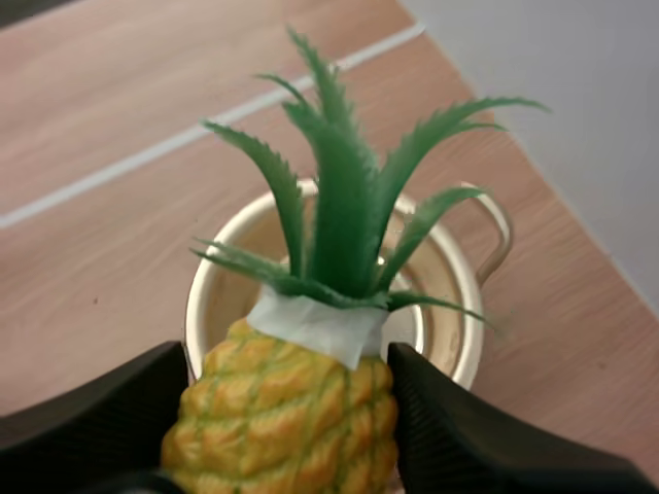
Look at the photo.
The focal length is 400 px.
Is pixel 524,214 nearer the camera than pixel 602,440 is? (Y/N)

N

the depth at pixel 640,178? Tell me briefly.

Roughly 268 millimetres.

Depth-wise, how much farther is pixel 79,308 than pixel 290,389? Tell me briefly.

About 219 millimetres.

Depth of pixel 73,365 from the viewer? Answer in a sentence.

That's 292 millimetres.

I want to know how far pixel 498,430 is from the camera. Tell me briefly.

Around 68 millimetres.

